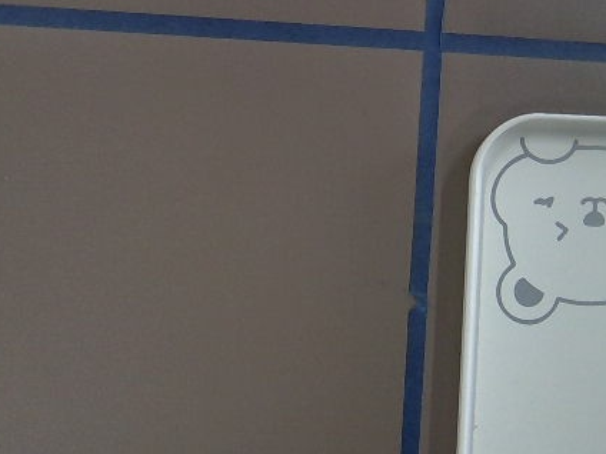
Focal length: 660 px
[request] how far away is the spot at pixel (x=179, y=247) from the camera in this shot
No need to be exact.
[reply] Around 34 cm.
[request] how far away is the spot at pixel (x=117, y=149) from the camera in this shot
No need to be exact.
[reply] Around 34 cm.
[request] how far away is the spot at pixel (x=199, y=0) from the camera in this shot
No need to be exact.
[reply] Around 33 cm.
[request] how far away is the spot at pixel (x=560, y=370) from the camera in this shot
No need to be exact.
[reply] Around 36 cm.
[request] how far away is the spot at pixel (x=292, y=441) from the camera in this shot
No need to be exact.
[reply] Around 35 cm.
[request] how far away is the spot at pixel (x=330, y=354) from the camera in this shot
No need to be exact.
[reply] Around 35 cm.
